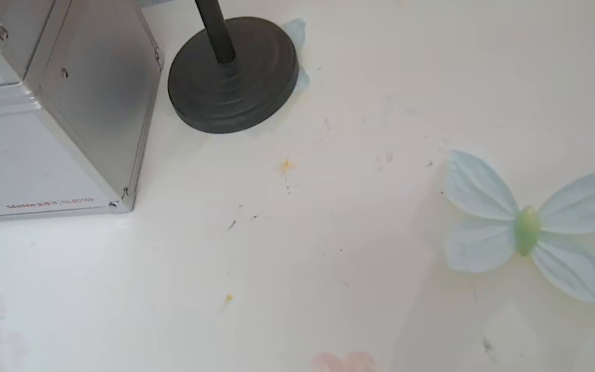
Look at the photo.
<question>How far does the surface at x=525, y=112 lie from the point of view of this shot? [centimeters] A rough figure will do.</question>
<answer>34</answer>
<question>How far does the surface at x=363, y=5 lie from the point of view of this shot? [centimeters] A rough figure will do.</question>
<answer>42</answer>
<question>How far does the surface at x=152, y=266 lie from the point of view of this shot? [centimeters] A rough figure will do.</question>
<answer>31</answer>
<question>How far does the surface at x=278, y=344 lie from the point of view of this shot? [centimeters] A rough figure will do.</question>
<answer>27</answer>
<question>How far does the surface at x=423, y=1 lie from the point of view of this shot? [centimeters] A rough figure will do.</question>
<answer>41</answer>
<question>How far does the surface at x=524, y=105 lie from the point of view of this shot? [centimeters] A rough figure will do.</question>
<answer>34</answer>
